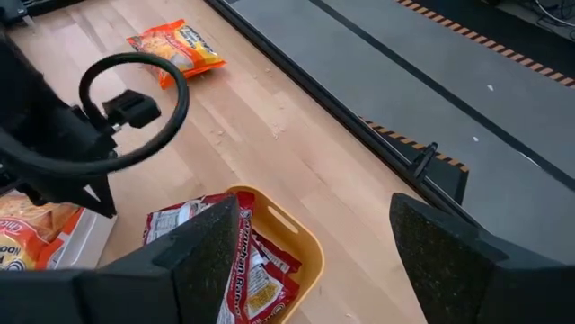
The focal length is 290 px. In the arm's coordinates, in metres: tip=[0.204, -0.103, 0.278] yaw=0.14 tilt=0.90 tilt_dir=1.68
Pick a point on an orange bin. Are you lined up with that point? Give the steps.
Orange bin: pixel (274, 223)
Spot straight below the gripper: (288, 292)
Gap right in the picture ≈ -0.017 m
Gap up in the picture ≈ 0.082 m
Picture right, in the arm's axes = (cos(yaw), sin(yaw)) = (cos(0.14), sin(0.14)) = (0.990, 0.140)
Picture up, in the arm's axes = (-sin(yaw), cos(yaw)) = (-0.140, 0.990)
Move = gap right · picture right + gap up · picture up = -0.017 · (0.990, 0.140) + 0.082 · (-0.140, 0.990) = (-0.028, 0.079) m
Target = tip + move = (0.204, -0.103) + (-0.028, 0.079) = (0.176, -0.024) m
Length of the move = √((-0.028)² + 0.079²) = 0.084 m
Lined up (within 0.02 m)? 0.084 ≥ 0.02, so no
